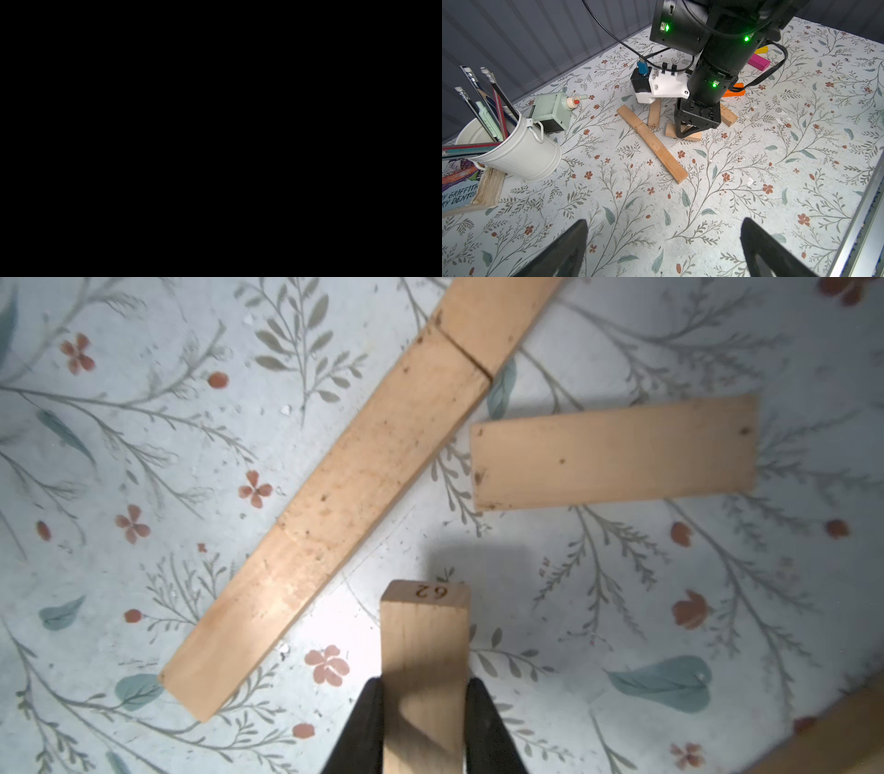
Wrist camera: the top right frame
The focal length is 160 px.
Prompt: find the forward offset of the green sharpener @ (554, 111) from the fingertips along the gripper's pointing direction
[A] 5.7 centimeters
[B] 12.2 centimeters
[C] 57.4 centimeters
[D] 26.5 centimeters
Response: [D] 26.5 centimeters

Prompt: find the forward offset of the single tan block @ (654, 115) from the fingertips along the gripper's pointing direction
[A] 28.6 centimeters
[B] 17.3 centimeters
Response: [A] 28.6 centimeters

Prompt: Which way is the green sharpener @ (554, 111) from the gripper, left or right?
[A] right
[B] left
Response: [B] left

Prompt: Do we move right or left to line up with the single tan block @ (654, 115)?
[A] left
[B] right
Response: [A] left

